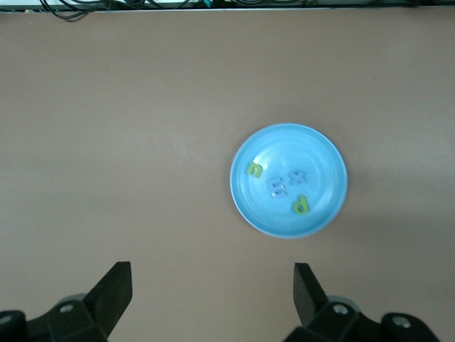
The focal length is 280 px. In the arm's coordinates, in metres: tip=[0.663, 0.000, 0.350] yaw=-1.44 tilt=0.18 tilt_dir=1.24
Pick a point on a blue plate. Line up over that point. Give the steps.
Blue plate: pixel (289, 174)
Spot straight below the gripper: (254, 206)
Error right in the image ~ 0.063 m
Error up in the image ~ 0.056 m
Image right, in the arm's axes = (cos(yaw), sin(yaw)) = (cos(-1.44), sin(-1.44)) = (0.130, -0.991)
Image up, in the arm's axes = (-sin(yaw), cos(yaw)) = (0.991, 0.130)
Move = error right * image right + error up * image up = 0.063 * (0.130, -0.991) + 0.056 * (0.991, 0.130) = (0.064, -0.055) m
New position = tip + move = (0.663, 0.000) + (0.064, -0.055) = (0.727, -0.055) m
Distance to move = sqrt(0.064**2 + (-0.055)**2) = 0.084 m
Already lined up (within 0.02 m)? 0.084 >= 0.02, so no
